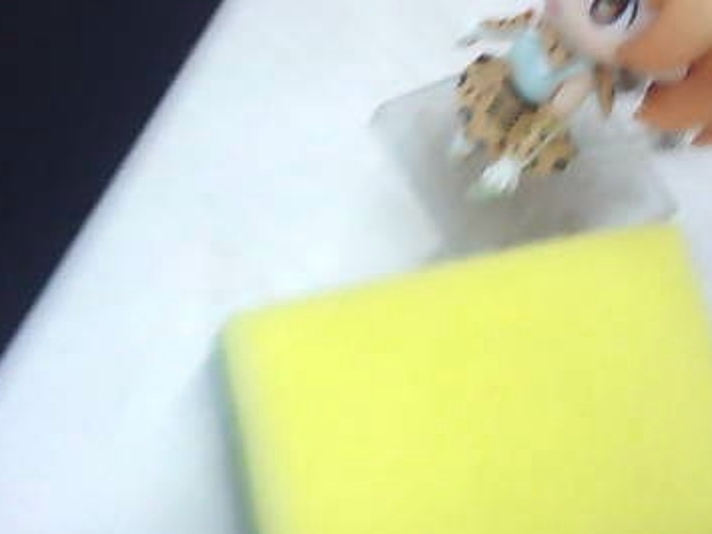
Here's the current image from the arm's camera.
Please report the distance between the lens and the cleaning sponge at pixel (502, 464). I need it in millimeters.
Looking through the camera, the cleaning sponge at pixel (502, 464) is about 173mm away.

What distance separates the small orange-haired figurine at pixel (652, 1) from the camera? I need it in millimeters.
Along the camera's viewing axis, the small orange-haired figurine at pixel (652, 1) is 162mm out.

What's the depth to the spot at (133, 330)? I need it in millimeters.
The spot at (133, 330) has a depth from the camera of 206mm.

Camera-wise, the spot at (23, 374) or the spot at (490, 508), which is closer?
Between the spot at (23, 374) and the spot at (490, 508), the lens is nearest to the spot at (490, 508).

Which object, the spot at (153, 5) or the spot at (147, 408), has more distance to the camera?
For the spot at (153, 5) versus the spot at (147, 408), the deeper object is the spot at (153, 5).

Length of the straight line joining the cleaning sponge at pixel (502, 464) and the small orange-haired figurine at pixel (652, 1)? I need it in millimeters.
A straight line from the cleaning sponge at pixel (502, 464) to the small orange-haired figurine at pixel (652, 1) would be 90mm long.

